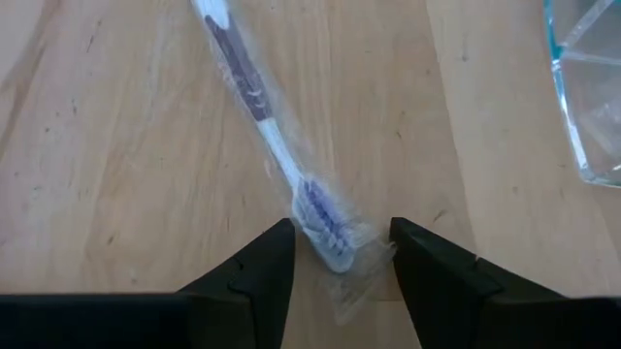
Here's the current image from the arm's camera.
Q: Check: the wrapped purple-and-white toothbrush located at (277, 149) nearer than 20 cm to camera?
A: Yep.
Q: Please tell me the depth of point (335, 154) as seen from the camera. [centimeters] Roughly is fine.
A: 12
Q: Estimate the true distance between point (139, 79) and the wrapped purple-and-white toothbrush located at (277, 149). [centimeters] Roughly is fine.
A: 8
